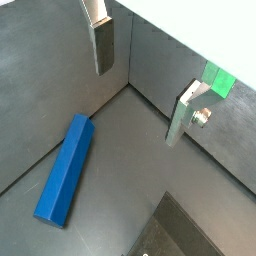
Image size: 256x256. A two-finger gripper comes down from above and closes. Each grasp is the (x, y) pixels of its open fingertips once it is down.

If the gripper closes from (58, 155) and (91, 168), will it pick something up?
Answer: Yes

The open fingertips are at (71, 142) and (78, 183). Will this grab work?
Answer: No

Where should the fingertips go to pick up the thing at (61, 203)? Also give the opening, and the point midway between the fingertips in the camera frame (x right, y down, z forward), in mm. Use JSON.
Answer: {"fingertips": [[54, 157], [92, 178]], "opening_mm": 84, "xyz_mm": [-98, 54, 292]}

